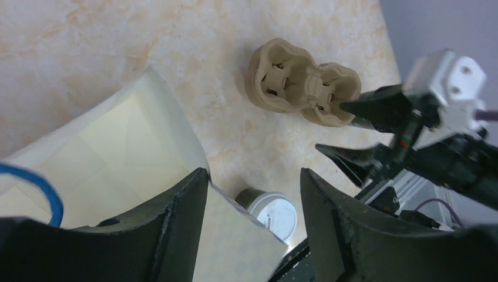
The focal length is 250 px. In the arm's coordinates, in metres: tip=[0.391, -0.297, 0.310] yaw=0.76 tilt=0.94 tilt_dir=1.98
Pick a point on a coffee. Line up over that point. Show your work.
Coffee: pixel (273, 212)
Where the gripper would land: (176, 150)
Offset right in the picture ≈ 0.128 m
Offset up in the picture ≈ -0.091 m
Picture right, in the arm's axes = (cos(yaw), sin(yaw)) = (cos(0.76), sin(0.76)) = (0.725, 0.689)
Picture up, in the arm's axes = (-sin(yaw), cos(yaw)) = (-0.689, 0.725)
Move = offset right × picture right + offset up × picture up = 0.128 × (0.725, 0.689) + (-0.091) × (-0.689, 0.725) = (0.155, 0.022) m
Goal = tip + move = (0.391, -0.297) + (0.155, 0.022) = (0.546, -0.275) m
Distance to move = √(0.155² + 0.022²) = 0.157 m
Lined up already (within 0.02 m)? 0.157 ≥ 0.02, so no
